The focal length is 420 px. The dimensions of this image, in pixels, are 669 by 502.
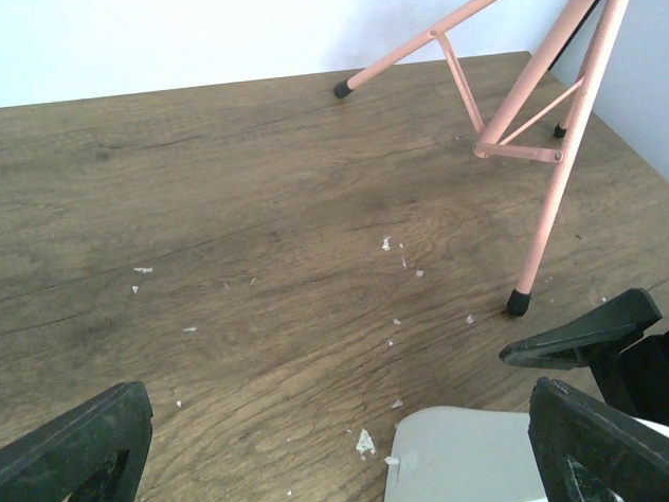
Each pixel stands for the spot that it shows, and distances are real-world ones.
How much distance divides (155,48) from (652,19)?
2.373ft

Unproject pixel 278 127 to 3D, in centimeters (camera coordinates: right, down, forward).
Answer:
(-6.7, -14.9, 50.1)

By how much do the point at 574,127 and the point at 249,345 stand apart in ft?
1.089

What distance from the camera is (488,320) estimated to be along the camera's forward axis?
410mm

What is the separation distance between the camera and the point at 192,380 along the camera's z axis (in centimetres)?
32.0

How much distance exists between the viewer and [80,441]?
0.070 meters

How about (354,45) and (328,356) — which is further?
(354,45)

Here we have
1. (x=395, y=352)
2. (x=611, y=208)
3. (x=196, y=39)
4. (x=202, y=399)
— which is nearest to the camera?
(x=202, y=399)

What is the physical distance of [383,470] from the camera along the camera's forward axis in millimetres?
313

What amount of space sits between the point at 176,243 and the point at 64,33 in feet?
0.778

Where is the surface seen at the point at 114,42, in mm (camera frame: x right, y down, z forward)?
(-229, -217, 431)

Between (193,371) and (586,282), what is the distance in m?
0.429

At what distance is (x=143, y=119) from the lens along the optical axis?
463 mm

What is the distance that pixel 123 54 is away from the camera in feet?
1.455

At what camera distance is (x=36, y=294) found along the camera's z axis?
331 mm

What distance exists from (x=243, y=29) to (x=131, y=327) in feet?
1.174

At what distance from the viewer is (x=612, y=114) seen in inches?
28.06

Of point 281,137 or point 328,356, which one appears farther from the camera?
point 281,137

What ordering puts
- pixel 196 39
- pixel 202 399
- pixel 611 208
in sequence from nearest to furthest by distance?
pixel 202 399 < pixel 196 39 < pixel 611 208

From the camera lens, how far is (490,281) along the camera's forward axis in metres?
0.438

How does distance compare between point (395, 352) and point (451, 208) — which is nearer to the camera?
point (395, 352)

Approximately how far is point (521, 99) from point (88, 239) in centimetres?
44.5

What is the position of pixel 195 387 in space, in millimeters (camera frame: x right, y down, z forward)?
(-107, 105, 318)
